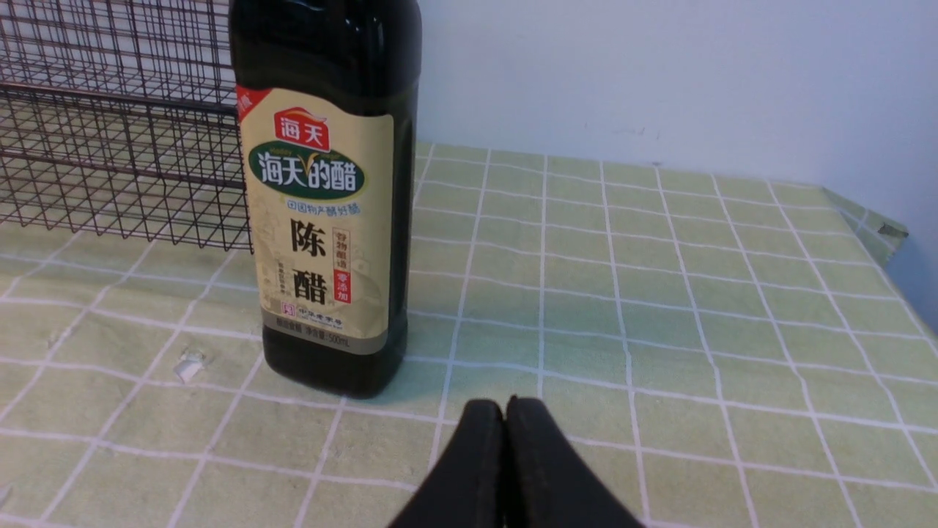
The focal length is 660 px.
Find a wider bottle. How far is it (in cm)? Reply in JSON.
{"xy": [324, 52], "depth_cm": 23.3}
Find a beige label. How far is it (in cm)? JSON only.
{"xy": [317, 149], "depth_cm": 25.7}
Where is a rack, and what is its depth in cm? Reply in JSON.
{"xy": [89, 180], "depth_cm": 48.0}
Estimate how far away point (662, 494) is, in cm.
31.1
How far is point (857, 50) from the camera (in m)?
0.52
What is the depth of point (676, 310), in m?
0.43
